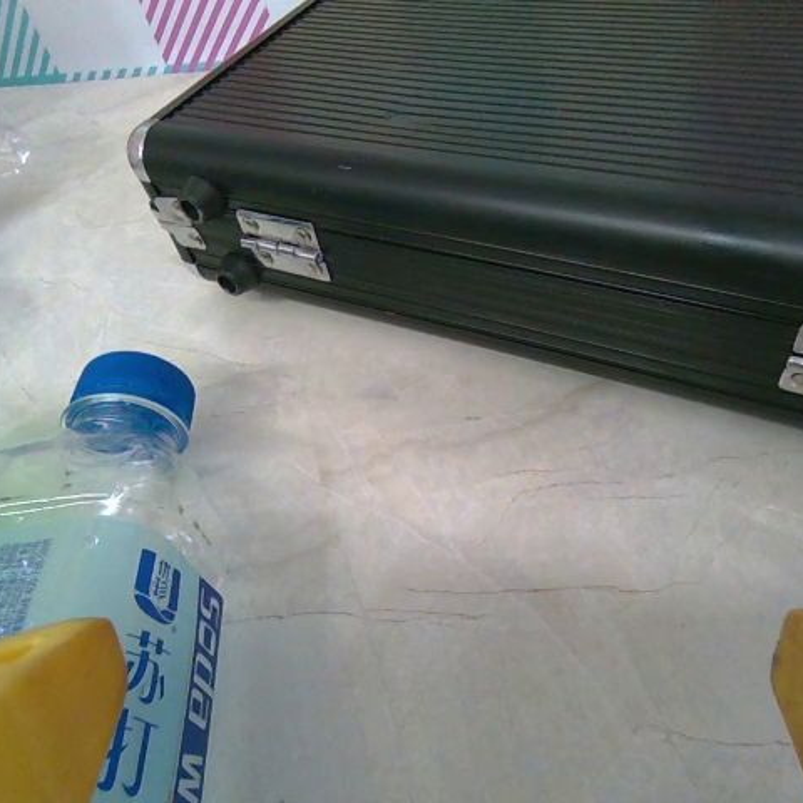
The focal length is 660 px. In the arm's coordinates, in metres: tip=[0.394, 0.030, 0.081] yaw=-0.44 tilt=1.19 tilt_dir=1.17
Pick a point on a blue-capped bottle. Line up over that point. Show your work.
Blue-capped bottle: at (94, 552)
Going straight down, the gripper lands at: (484, 769)
Error right in the image ≈ -0.072 m
Error up in the image ≈ 0.028 m
Image right, in the arm's axes = (cos(yaw), sin(yaw)) = (cos(-0.44), sin(-0.44)) = (0.905, -0.426)
Image up, in the arm's axes = (-sin(yaw), cos(yaw)) = (0.426, 0.905)
Move = error right × image right + error up × image up = -0.072 × (0.905, -0.426) + 0.028 × (0.426, 0.905) = (-0.053, 0.056) m
Goal = tip + move = (0.394, 0.030) + (-0.053, 0.056) = (0.341, 0.086) m
Length of the move = √((-0.053)² + 0.056²) = 0.077 m
Lined up before the move (within 0.02 m)? 0.077 ≥ 0.02, so no
